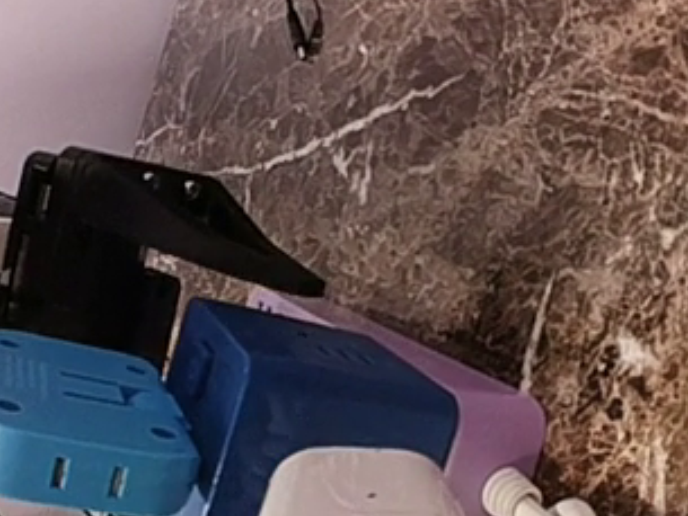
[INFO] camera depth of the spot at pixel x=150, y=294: 237 mm
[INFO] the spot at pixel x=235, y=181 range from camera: 466 mm
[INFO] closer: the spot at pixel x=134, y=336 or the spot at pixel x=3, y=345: The spot at pixel x=3, y=345
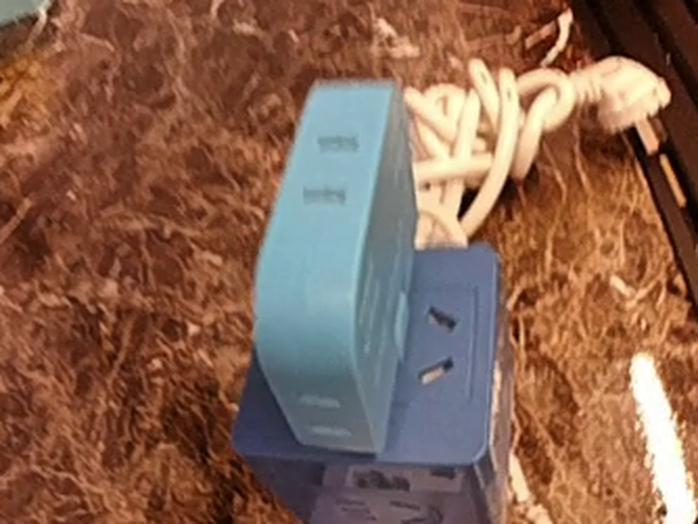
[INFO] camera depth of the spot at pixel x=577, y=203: 296 mm
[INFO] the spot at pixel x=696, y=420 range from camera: 227 mm
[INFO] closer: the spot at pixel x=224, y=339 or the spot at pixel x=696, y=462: The spot at pixel x=696, y=462
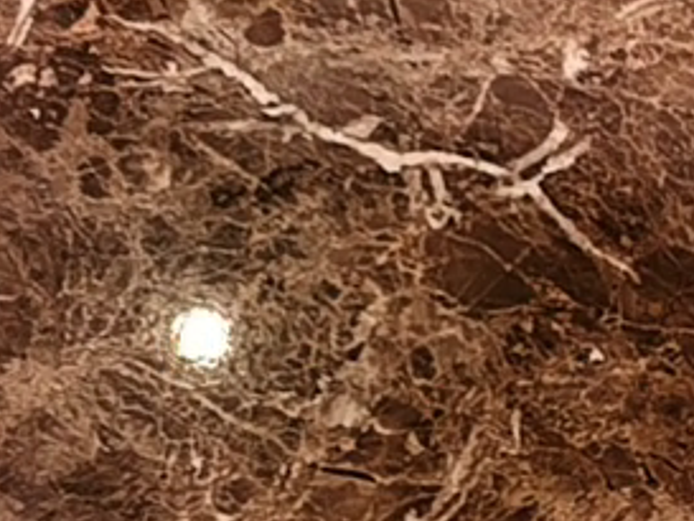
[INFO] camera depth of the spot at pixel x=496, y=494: 244 mm
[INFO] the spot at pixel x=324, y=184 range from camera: 291 mm
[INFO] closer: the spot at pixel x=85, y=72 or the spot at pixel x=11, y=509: The spot at pixel x=11, y=509
